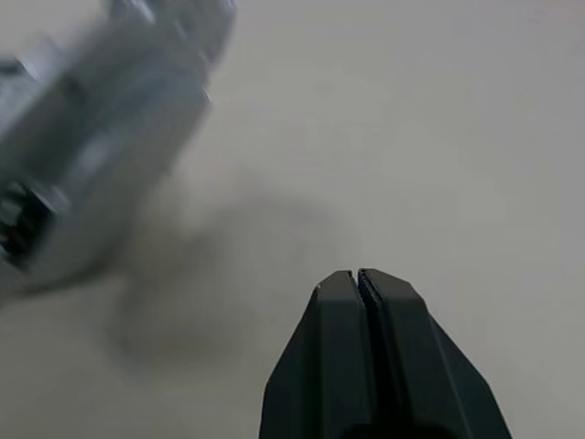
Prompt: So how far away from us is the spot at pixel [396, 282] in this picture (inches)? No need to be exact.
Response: That's 3 inches.

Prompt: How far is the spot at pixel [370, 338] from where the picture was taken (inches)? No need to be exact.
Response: 3 inches, roughly.

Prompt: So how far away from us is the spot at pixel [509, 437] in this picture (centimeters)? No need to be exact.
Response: Its depth is about 6 centimeters.

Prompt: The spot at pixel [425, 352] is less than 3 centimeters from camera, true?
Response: No

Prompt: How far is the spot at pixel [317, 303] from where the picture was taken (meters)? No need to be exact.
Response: Around 0.07 meters.

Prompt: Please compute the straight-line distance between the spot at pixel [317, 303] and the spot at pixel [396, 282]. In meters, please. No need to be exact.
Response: I'd say 0.02 meters.

